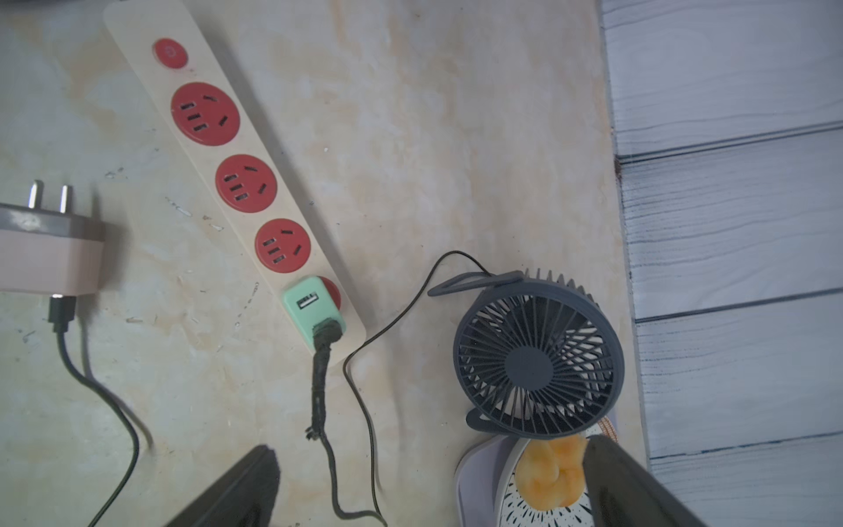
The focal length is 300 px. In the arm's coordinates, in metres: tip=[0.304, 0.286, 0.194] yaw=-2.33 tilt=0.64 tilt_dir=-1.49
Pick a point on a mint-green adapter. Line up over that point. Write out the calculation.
Mint-green adapter: at (312, 308)
Spot straight below the gripper: (333, 346)
Gap right in the picture ≈ -0.021 m
Gap up in the picture ≈ 0.034 m
Picture right, in the arm's axes = (cos(yaw), sin(yaw)) = (cos(-2.33), sin(-2.33)) = (-0.688, -0.725)
Picture up, in the arm's axes = (-sin(yaw), cos(yaw)) = (0.725, -0.688)
Move = gap right · picture right + gap up · picture up = -0.021 · (-0.688, -0.725) + 0.034 · (0.725, -0.688) = (0.039, -0.008) m
Target = tip + move = (0.304, 0.286) + (0.039, -0.008) = (0.343, 0.278) m
Length of the move = √(0.039² + (-0.008)²) = 0.040 m
Already lined up (within 0.02 m)? 0.040 ≥ 0.02, so no
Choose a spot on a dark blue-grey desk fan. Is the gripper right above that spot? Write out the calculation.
Dark blue-grey desk fan: at (538, 351)
Spot straight below the gripper: (333, 346)
Gap right in the picture ≈ 0.144 m
Gap up in the picture ≈ -0.002 m
Picture right, in the arm's axes = (cos(yaw), sin(yaw)) = (cos(-2.33), sin(-2.33)) = (-0.688, -0.725)
Picture up, in the arm's axes = (-sin(yaw), cos(yaw)) = (0.725, -0.688)
Move = gap right · picture right + gap up · picture up = 0.144 · (-0.688, -0.725) + (-0.002) · (0.725, -0.688) = (-0.101, -0.103) m
Target = tip + move = (0.304, 0.286) + (-0.101, -0.103) = (0.203, 0.183) m
Length of the move = √((-0.101)² + (-0.103)²) = 0.144 m
Lined up (within 0.02 m)? 0.144 ≥ 0.02, so no
